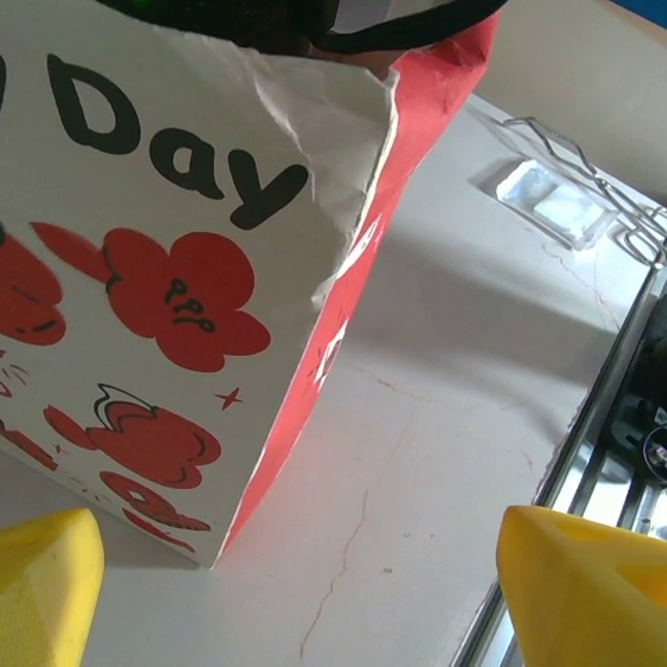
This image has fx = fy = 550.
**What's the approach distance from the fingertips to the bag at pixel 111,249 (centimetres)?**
5.0 cm

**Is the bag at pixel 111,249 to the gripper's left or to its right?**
left

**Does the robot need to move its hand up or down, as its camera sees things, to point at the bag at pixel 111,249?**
up

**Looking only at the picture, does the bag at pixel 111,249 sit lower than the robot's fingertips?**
no

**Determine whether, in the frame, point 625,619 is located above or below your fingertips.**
below

